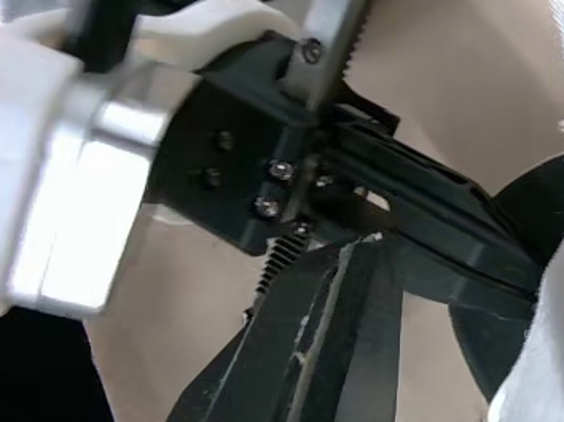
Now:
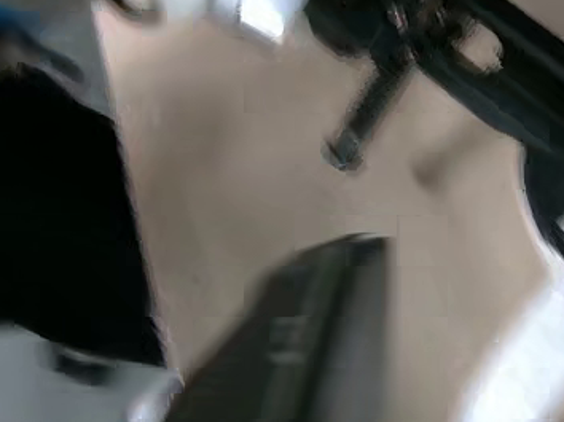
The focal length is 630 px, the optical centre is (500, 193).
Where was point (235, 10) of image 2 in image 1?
[36, 291]
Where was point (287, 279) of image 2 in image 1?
on the gripper
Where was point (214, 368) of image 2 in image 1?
on the gripper
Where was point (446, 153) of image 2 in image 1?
hidden
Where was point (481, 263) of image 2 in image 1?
[435, 396]
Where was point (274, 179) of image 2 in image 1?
[222, 325]
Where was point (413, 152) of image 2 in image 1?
hidden
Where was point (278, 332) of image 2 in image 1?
on the gripper
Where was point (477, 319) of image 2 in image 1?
out of view
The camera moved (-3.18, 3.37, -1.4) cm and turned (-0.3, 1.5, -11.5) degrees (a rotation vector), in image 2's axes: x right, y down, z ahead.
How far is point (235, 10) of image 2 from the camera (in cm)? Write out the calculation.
Match in image 1: (36, 291)
Lens distortion: too large to triangulate
Depth by eye ≈ 11.5 cm
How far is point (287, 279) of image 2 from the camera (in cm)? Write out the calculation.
Match in image 1: it moves with the camera, so can't triangulate
Depth by eye ≈ 7.8 cm
